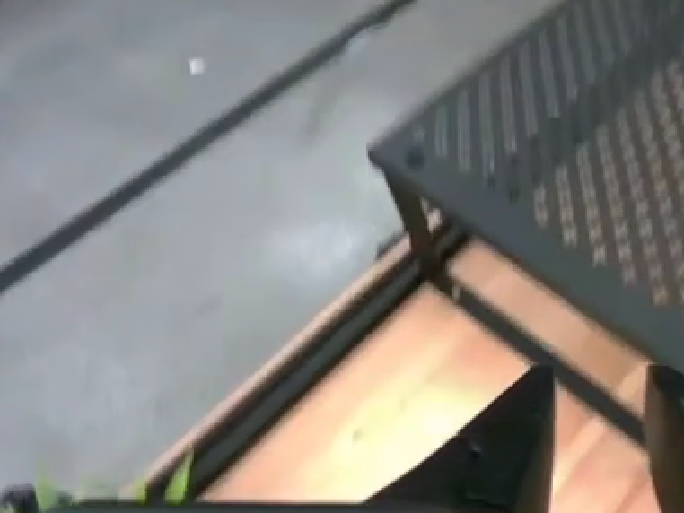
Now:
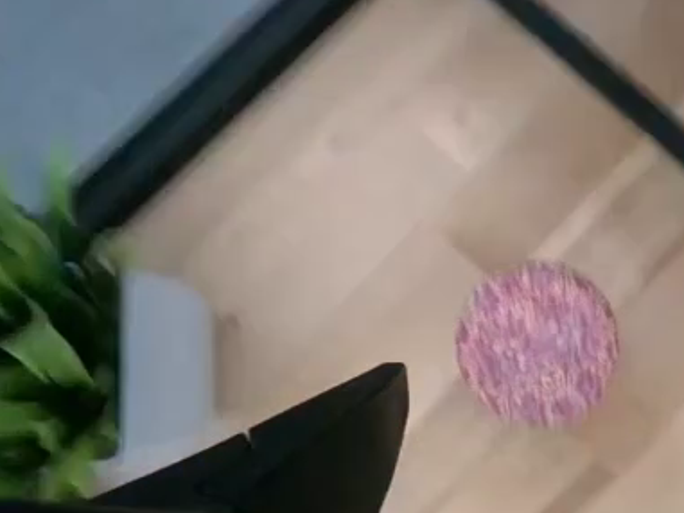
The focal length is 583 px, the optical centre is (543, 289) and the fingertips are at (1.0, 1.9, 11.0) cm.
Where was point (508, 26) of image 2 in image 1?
[489, 337]
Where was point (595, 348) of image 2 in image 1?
out of view
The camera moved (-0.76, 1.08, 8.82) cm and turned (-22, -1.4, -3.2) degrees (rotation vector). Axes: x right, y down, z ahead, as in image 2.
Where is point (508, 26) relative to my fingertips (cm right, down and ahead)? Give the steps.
Same point in image 1: (489, 337)
Lens distortion: small
With the camera's turn undone = (489, 337) rotated by (22, 1.4, 3.2) degrees = (505, 105)
Disparity in y = 105 - 26 = 79 px
Pixels from centre = 105 - 289 = -184 px
Depth = (focal length × move down - pixels from centre × move ahead) / disparity = (583 × 1.08 - (-184) × 8.82) / 79 = (629.64 - (-1622.88)) / 79 = 2252.52 / 79 = 28.5 cm
Right of the camera = (x - centre x) × depth / focal length = (508 - 543) × 28.5 / 583 = -1.7 cm
Down from the camera = (y - centre y) × depth / focal length = (26 - 289) × 28.5 / 583 = -12.9 cm
From the fingertips = (right, down, depth) - fingertips = (-1.7, -12.9, 28.5) - (1.0, 1.9, 11.0) = (-2.7, -14.8, 17.5) cm
Would closing now pinch that exact spot? no
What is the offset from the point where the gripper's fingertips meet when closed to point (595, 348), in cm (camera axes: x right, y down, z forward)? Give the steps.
Same point in image 1: out of view, so can't triangulate
Depth ≈ 21.7 cm
Right of the camera = (x - centre x) × depth / focal length = (595 - 543) × 21.7 / 583 = 1.9 cm
Down from the camera = (y - centre y) × depth / focal length = (348 - 289) × 21.7 / 583 = 2.2 cm
From the fingertips = (right, down, depth) - fingertips = (1.9, 2.2, 21.7) - (1.0, 1.9, 11.0) = (0.9, 0.3, 10.7) cm
Would closing now pinch that exact spot? no
